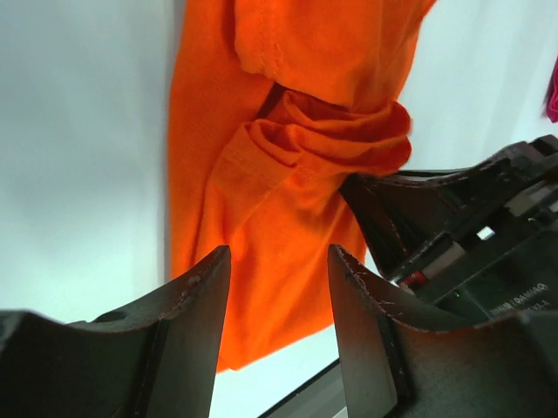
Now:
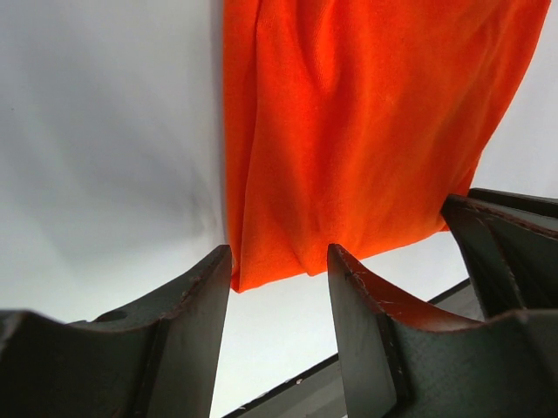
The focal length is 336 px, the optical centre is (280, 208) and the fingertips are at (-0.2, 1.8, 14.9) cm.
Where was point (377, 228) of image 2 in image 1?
[281, 329]
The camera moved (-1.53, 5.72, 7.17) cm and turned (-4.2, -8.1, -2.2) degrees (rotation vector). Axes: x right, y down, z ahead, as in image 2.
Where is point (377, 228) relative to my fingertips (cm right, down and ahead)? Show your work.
Match in image 1: (281, 329)
Lens distortion: small
Without the rotation = (281, 329) rotated by (4.2, 8.1, 2.2) degrees = (324, 304)
Parallax in y = 304 - 228 = 76 px
Pixels from centre = 304 - 208 = 96 px
Depth = (focal length · move down - pixels from centre · move ahead) / parallax = (336 · 5.72 - 96 · 7.17) / 76 = (1921.92 - 688.32) / 76 = 1233.6 / 76 = 16.2 cm
Right of the camera = (x - centre x) · depth / focal length = (377 - 280) · 16.2 / 336 = 4.7 cm
Down from the camera = (y - centre y) · depth / focal length = (228 - 208) · 16.2 / 336 = 1.0 cm
From the fingertips = (right, down, depth) - fingertips = (4.7, 1.0, 16.2) - (-0.2, 1.8, 14.9) = (4.9, -0.8, 1.3) cm
Is that point where the fingertips would close? maybe
